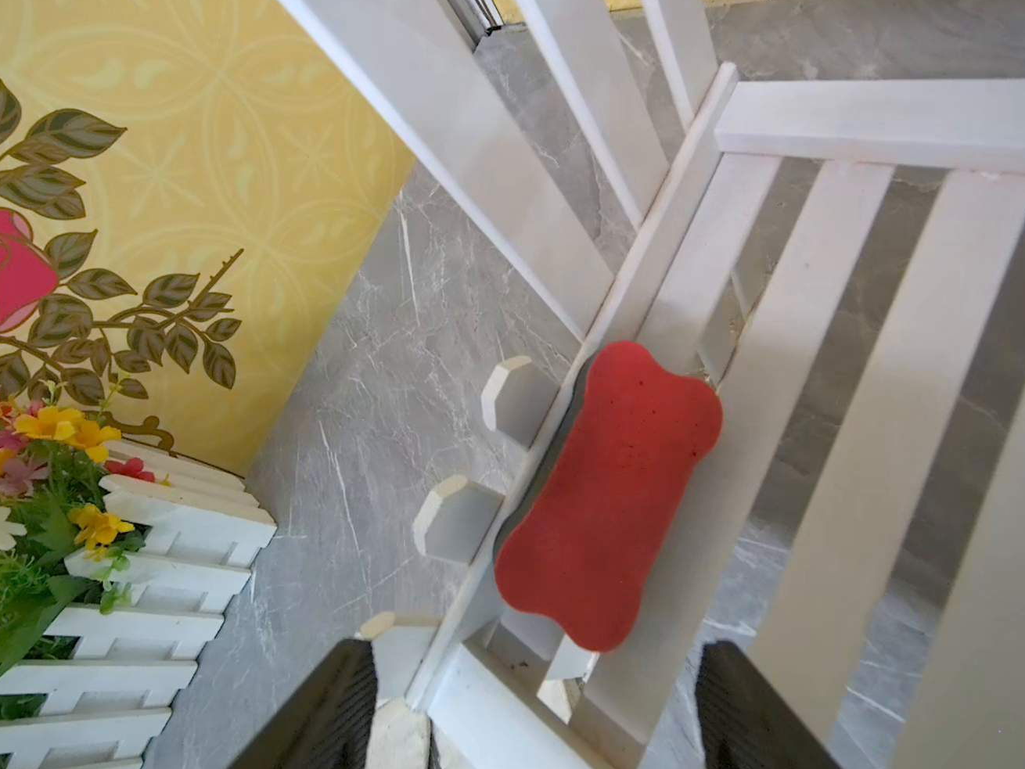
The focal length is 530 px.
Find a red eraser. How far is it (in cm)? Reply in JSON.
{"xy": [574, 562], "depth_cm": 13.4}
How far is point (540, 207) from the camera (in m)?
0.131
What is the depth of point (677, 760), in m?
0.237
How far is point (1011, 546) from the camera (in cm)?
11.2
